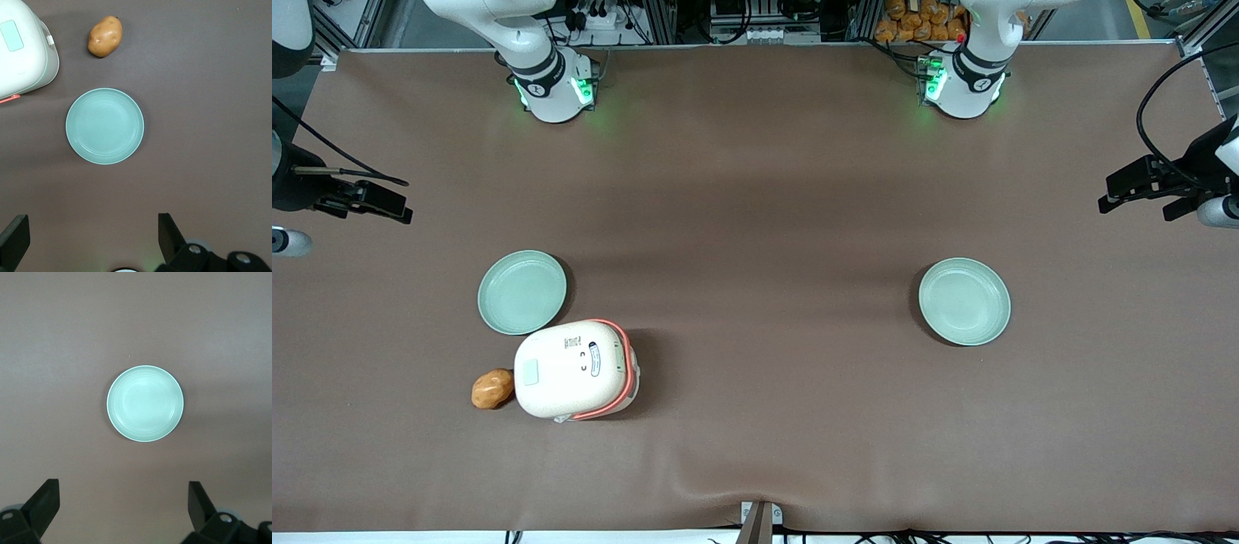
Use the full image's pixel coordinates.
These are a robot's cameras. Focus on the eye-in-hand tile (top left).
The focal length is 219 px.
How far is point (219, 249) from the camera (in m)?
0.67
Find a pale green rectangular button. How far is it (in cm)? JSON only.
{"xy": [12, 34], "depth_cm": 35.0}
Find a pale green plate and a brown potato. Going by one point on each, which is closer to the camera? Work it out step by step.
Pale green plate: at (105, 125), depth ≈ 56.8 cm
Brown potato: at (105, 37), depth ≈ 47.2 cm
Comparison: 47.2 < 56.8
Closer: brown potato
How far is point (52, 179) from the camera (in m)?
0.61
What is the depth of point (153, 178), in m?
0.61
